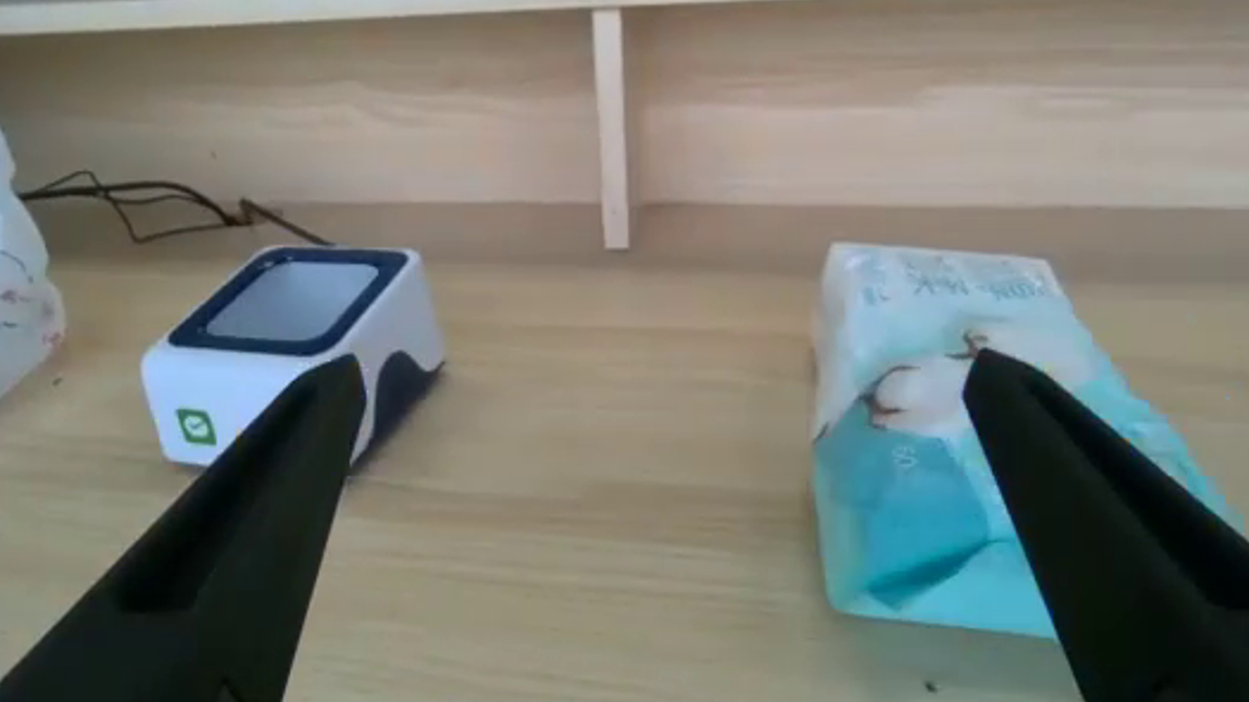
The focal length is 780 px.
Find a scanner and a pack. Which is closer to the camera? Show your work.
Scanner: pixel (296, 351), depth ≈ 32.8 cm
Pack: pixel (917, 479), depth ≈ 23.6 cm
Depths: 23.6 < 32.8
Closer: pack
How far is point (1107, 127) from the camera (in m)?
0.522
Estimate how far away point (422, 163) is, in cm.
65.8
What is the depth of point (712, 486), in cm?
32.7
